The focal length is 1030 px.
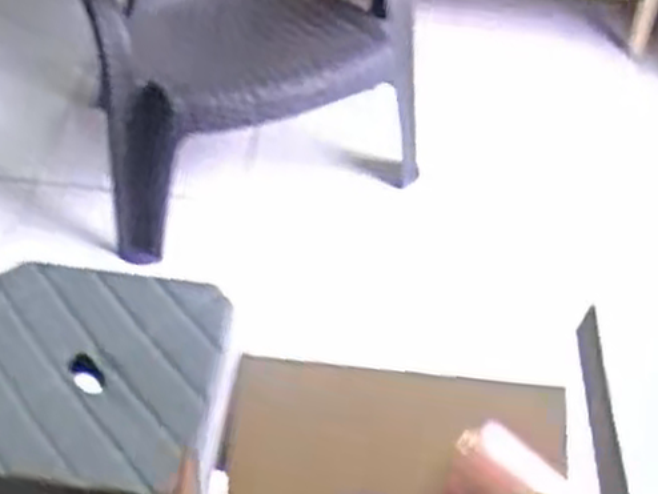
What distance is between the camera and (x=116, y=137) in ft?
5.43

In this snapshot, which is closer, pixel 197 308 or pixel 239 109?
pixel 197 308

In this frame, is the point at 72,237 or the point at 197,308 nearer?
the point at 197,308

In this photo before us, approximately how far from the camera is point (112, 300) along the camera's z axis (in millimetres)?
1045

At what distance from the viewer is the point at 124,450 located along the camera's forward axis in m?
0.95

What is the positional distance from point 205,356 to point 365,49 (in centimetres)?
86.8

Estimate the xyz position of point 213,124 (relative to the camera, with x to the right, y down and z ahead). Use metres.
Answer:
(-0.182, -0.193, 1.610)

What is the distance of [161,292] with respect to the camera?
1054 mm

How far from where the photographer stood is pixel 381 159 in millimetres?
1952

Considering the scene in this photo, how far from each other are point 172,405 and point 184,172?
1150mm

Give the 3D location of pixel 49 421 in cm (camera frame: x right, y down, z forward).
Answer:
(-26.4, 16.5, 97.0)

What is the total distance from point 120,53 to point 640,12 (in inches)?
43.83

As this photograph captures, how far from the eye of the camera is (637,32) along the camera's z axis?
7.269 feet

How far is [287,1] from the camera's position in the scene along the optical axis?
181.8 centimetres

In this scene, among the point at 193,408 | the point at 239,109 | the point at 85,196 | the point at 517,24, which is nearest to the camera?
the point at 193,408

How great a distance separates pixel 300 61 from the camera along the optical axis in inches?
71.37

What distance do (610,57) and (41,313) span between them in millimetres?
1384

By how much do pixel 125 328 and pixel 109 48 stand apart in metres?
0.69

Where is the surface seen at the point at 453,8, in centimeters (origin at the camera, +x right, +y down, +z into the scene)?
(24.0, -46.2, 199.7)

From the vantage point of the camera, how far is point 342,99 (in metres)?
1.77

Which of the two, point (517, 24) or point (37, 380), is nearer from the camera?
point (37, 380)

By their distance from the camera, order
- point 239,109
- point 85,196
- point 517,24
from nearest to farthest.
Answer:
point 239,109 → point 85,196 → point 517,24

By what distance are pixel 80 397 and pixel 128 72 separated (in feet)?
2.37
